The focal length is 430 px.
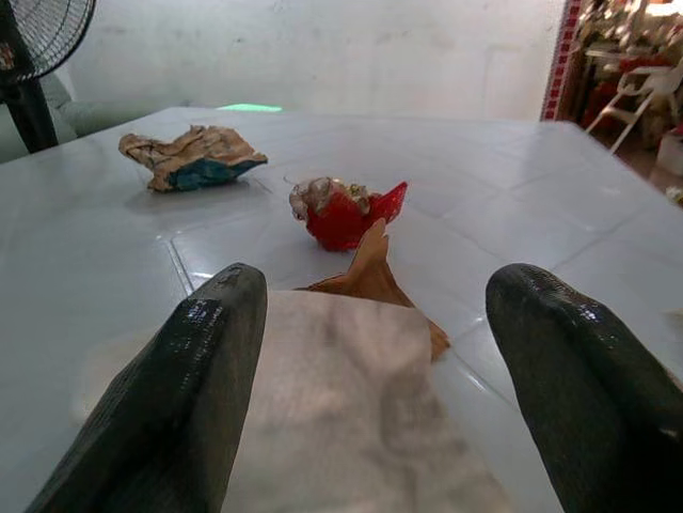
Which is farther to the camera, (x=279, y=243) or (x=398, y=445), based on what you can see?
(x=279, y=243)

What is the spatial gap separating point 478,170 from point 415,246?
0.755 feet

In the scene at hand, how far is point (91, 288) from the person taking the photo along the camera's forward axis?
28.7 centimetres

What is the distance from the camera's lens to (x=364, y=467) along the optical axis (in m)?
0.169

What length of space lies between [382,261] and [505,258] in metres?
0.137

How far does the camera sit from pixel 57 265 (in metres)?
0.313

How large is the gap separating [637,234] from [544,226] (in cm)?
7.5

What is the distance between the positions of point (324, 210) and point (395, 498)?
20.1 centimetres

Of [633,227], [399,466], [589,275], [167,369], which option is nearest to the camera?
[167,369]

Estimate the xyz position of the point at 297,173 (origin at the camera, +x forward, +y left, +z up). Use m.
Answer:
(0.503, 0.051, 0.090)

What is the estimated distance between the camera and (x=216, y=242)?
0.346 metres

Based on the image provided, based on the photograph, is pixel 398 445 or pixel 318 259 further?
pixel 318 259

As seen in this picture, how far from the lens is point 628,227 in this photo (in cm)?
38.0

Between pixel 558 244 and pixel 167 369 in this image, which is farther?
pixel 558 244

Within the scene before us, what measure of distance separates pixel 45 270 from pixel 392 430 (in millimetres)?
270

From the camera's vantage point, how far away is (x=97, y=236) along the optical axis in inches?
14.02

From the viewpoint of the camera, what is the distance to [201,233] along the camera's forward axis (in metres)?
0.360

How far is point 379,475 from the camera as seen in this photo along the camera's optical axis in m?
0.167

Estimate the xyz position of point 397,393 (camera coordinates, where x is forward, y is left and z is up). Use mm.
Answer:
(191, -25, -63)

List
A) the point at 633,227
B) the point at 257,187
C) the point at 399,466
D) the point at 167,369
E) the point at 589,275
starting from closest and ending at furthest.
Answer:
1. the point at 167,369
2. the point at 399,466
3. the point at 589,275
4. the point at 633,227
5. the point at 257,187

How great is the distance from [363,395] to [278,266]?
0.150m

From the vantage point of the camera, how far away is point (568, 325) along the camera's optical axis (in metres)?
0.071

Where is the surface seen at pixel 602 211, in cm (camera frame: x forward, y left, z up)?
(41.5, -25.1, 3.9)
